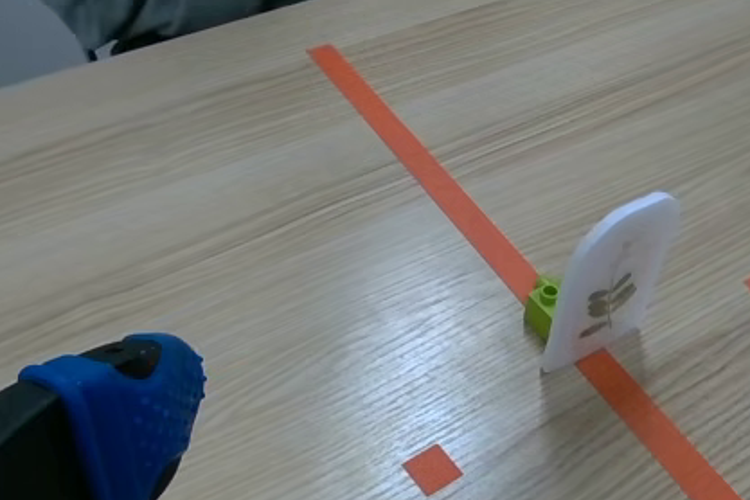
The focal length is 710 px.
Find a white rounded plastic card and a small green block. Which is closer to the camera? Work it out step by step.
White rounded plastic card: pixel (614, 267), depth ≈ 31.0 cm
Small green block: pixel (542, 295), depth ≈ 36.5 cm
Depths: 31.0 < 36.5
Answer: white rounded plastic card
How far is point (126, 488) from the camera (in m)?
0.095
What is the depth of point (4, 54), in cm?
106.9
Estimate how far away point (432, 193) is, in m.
0.431
